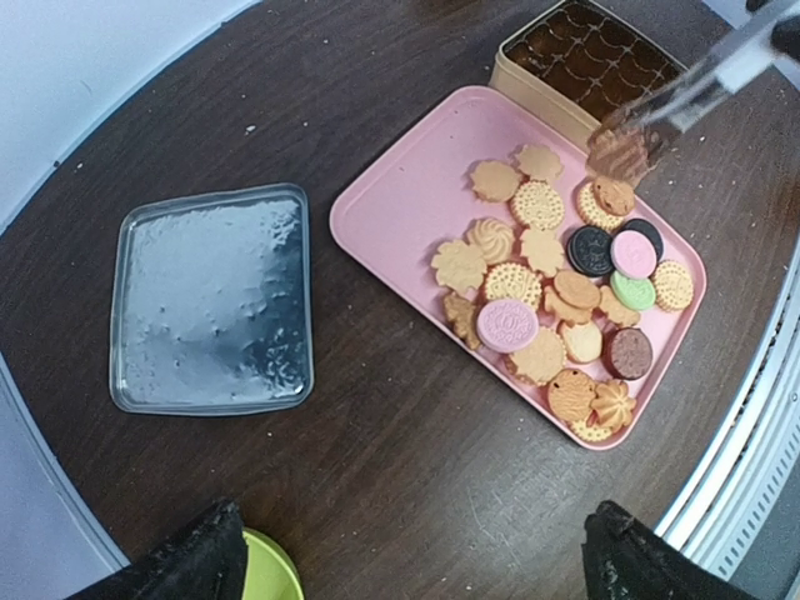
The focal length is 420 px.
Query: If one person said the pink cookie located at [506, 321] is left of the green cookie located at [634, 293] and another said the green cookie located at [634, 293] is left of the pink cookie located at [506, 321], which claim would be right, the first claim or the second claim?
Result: The first claim.
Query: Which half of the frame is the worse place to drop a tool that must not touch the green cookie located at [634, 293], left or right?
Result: Right.
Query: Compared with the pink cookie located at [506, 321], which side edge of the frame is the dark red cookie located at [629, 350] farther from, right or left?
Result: Left.
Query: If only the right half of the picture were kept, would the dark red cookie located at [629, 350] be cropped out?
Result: No.
